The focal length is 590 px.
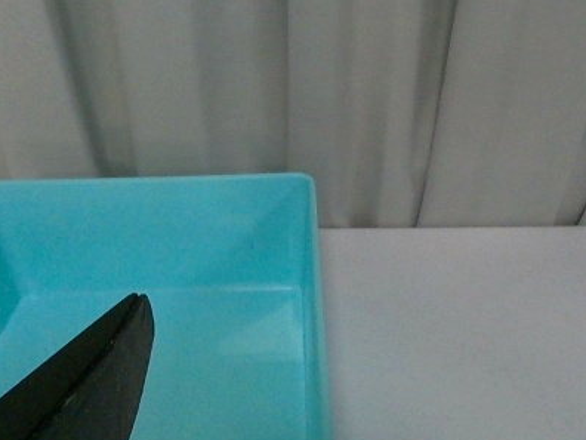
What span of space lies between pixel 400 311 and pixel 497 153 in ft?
0.51

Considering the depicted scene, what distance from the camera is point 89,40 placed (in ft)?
1.45

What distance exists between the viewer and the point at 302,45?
417 mm

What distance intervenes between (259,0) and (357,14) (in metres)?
0.07

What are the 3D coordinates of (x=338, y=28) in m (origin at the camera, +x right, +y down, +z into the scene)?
(0.032, -0.136, 0.410)

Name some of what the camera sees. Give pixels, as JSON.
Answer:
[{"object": "rectangular turquoise plastic bin", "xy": [144, 185]}]

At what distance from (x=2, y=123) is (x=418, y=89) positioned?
1.068 feet

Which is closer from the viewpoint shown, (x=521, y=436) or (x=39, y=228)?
(x=521, y=436)

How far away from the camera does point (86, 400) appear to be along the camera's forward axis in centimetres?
8.1

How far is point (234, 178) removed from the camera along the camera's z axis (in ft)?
1.39

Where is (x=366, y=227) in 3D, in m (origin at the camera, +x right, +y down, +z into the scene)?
(0.068, 0.006, 0.543)

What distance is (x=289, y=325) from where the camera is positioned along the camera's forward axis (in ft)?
1.46

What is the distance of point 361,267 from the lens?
1.646 feet

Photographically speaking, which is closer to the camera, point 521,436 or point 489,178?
point 521,436

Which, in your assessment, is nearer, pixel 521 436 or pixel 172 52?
pixel 521 436

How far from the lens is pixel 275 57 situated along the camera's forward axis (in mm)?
438

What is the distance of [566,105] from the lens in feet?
1.46

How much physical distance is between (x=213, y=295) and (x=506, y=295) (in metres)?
0.23
